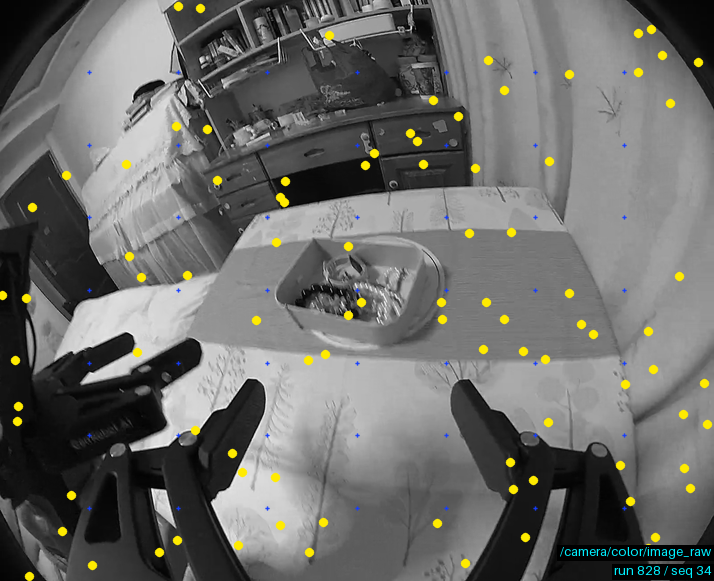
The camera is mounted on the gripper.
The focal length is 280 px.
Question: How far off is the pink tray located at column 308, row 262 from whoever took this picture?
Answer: around 40.1 cm

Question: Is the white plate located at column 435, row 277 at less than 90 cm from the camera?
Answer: yes

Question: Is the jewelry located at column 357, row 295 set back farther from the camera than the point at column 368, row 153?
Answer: no

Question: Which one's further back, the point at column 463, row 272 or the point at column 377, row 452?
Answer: the point at column 463, row 272

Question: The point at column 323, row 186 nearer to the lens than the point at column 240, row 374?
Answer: no

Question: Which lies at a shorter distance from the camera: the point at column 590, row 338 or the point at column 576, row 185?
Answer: the point at column 590, row 338

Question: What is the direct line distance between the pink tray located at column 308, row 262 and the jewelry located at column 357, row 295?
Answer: around 11.0 cm

